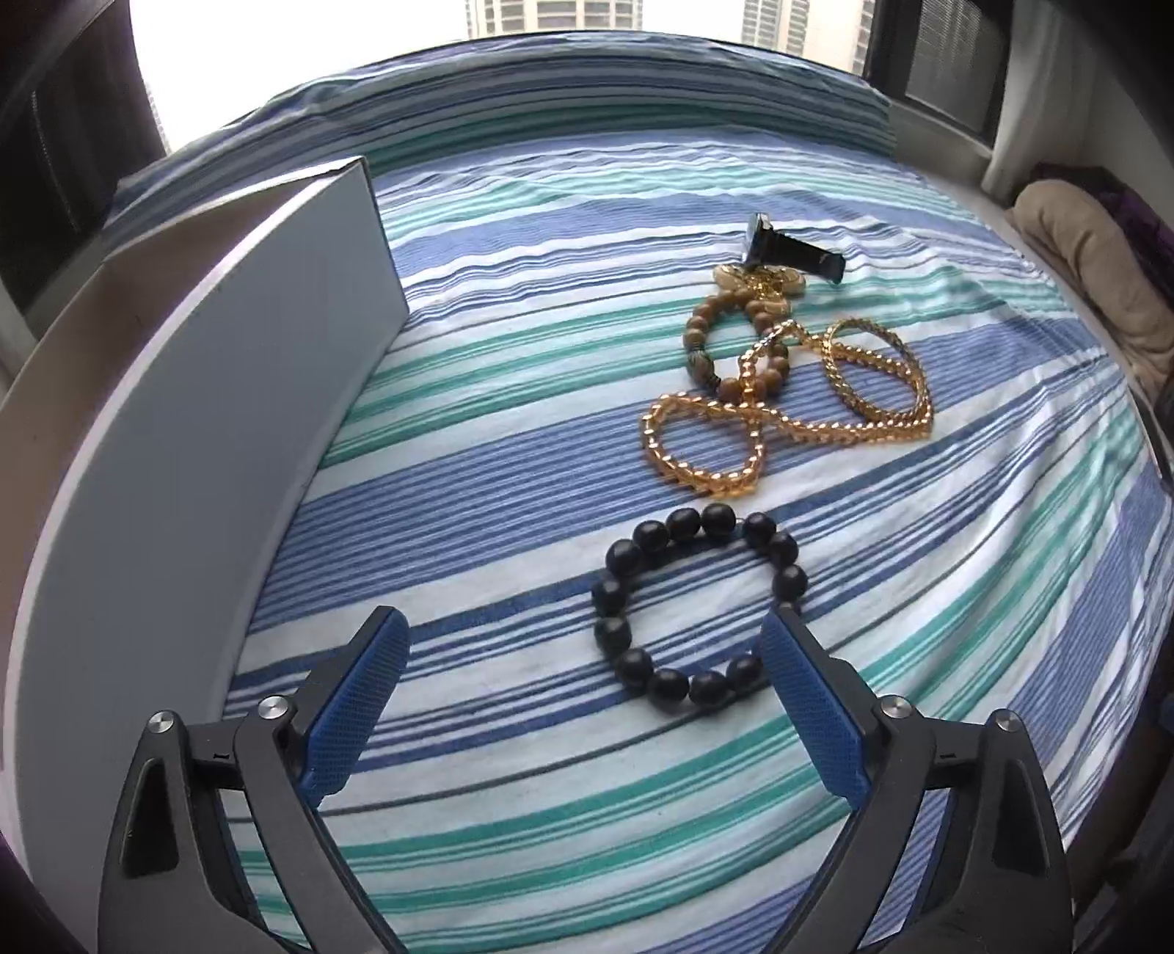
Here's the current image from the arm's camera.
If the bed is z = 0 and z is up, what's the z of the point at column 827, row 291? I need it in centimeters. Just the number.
0.0

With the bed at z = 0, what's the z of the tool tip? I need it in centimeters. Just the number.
2.1

